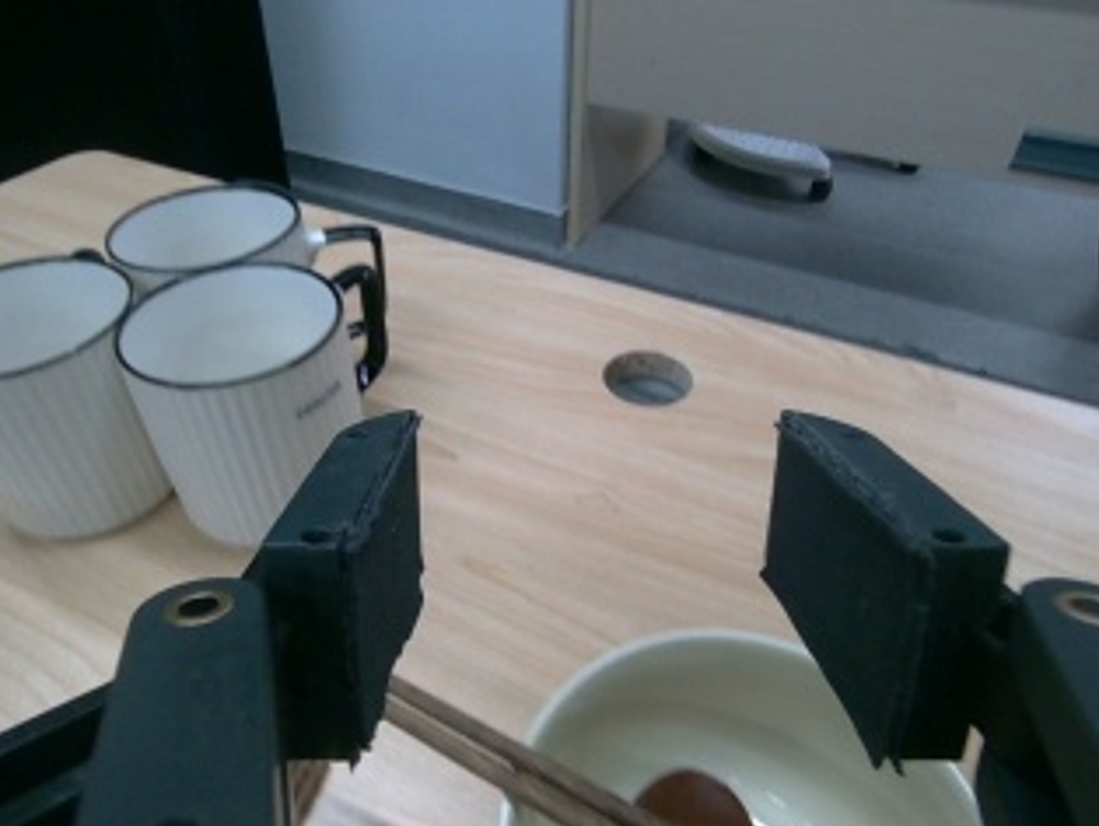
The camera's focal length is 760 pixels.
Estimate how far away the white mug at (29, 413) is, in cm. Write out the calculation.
Actual size ≈ 12.0 cm
Edges: (0, 266), (54, 537)
Size in the image = √((54 − 0)² + (537 − 266)²) = 276 px
Distance from the camera = focal length × actual size / size in the image = 760 × 12.0 / 276 = 33.0 cm
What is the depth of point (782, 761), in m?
0.233
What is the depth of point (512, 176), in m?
1.704
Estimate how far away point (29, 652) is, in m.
0.294
